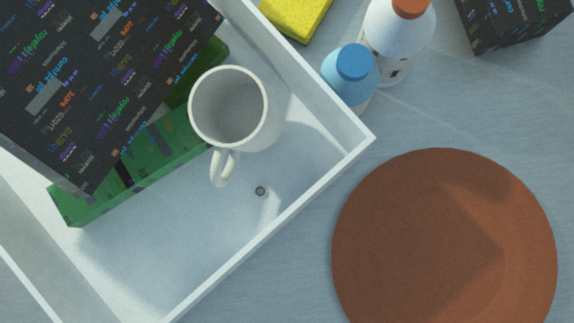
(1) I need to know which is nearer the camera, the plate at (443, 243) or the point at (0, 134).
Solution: The point at (0, 134), it seems.
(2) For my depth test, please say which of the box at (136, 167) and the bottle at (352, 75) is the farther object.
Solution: My answer is the box.
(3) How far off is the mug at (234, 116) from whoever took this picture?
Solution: The mug at (234, 116) sits about 55.4 centimetres away.
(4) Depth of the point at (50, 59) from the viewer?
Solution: 45.0 centimetres from the camera.
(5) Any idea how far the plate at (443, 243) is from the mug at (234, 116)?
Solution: That's roughly 25.0 centimetres.
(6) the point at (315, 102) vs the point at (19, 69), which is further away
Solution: The more distant is the point at (315, 102).
